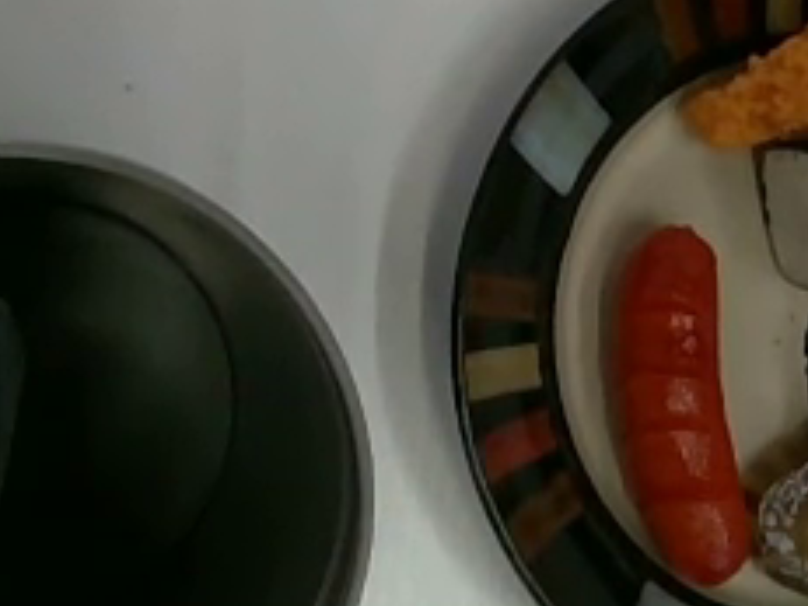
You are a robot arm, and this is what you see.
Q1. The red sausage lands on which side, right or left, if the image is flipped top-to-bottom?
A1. Right.

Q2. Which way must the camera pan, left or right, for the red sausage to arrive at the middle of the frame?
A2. Right.

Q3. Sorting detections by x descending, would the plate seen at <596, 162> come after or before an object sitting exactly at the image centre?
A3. Before.

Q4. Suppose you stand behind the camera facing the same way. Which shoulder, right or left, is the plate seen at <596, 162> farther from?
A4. Left.

